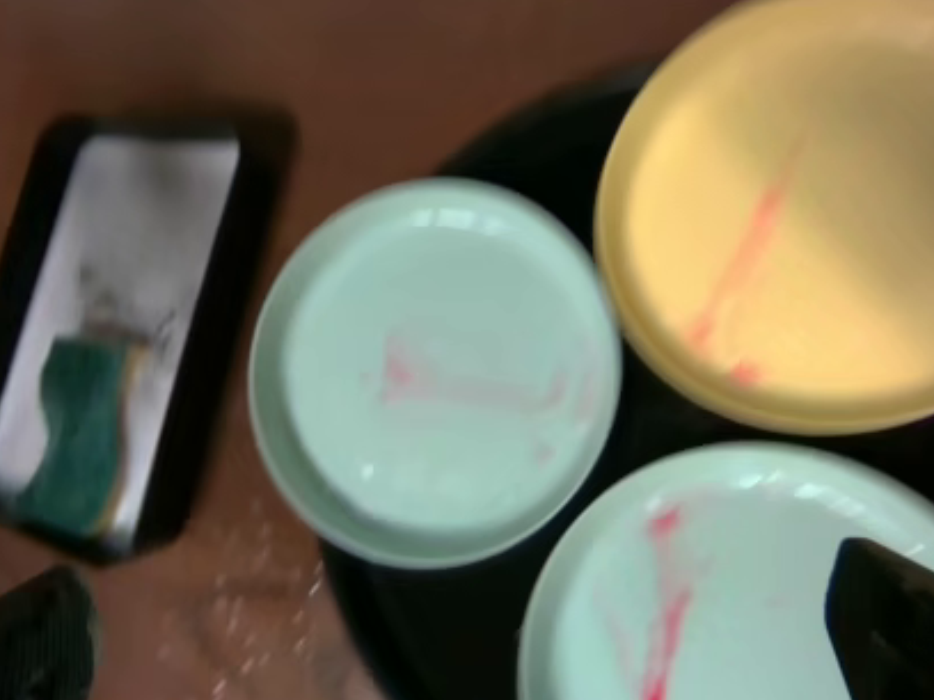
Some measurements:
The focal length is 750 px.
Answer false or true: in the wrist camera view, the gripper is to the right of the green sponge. True
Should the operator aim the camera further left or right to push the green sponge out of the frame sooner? Right
